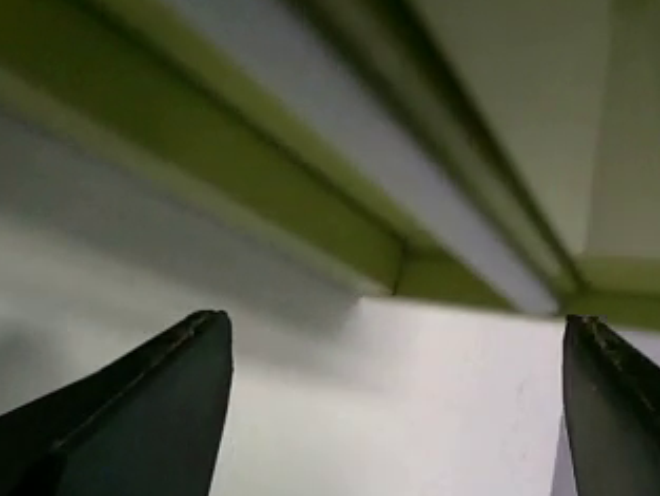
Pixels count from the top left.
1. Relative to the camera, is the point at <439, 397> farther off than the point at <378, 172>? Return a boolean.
True
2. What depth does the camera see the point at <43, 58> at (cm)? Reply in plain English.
14.2 centimetres, roughly.
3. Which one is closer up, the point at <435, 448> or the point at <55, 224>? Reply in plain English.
Closer: the point at <55, 224>
